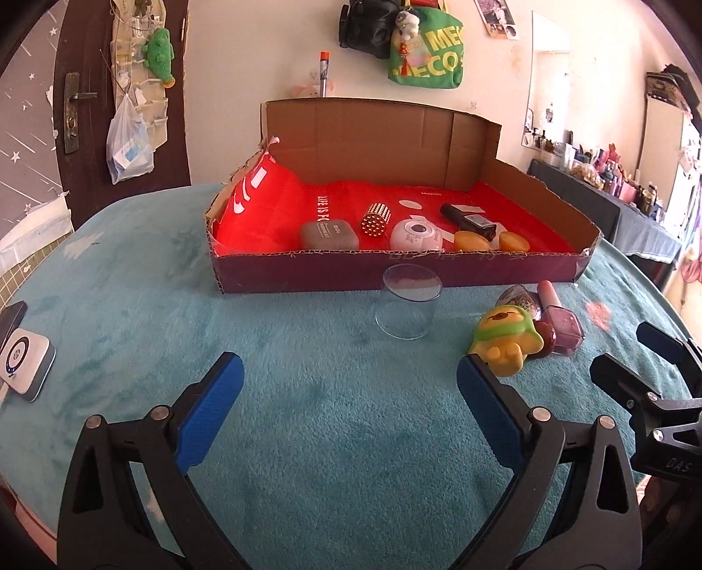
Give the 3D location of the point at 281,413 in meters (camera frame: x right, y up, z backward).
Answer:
(-0.033, -0.067, -0.120)

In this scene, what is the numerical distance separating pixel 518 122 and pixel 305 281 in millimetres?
1497

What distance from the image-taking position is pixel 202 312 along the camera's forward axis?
172 millimetres

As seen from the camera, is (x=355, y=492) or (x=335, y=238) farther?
(x=335, y=238)

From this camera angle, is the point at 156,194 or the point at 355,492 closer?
the point at 355,492

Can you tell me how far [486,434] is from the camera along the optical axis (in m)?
0.076

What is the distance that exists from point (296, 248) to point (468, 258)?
14.4 cm

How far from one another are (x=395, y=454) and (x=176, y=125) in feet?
4.674

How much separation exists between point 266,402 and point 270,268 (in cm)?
8.6

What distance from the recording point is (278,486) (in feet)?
0.293

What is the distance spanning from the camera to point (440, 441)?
0.110 meters

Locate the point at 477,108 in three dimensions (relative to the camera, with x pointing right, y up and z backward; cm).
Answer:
(62.5, 83.0, -101.5)

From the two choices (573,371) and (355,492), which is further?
(573,371)

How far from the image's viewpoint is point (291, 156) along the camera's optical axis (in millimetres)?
364

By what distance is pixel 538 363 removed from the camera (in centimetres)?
14.6

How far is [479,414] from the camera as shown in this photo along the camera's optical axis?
85 mm

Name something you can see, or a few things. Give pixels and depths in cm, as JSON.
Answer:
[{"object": "grey case", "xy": [328, 236], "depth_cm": 22.4}, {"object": "black bottle", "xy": [468, 221], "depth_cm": 27.3}, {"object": "white round jar", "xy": [416, 234], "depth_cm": 22.0}, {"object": "cardboard box", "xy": [329, 273], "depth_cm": 18.2}, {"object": "green-yellow toy", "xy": [506, 344], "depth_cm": 13.0}, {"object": "purple nail polish bottle", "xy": [564, 326], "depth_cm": 15.1}]

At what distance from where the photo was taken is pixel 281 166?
0.368 m
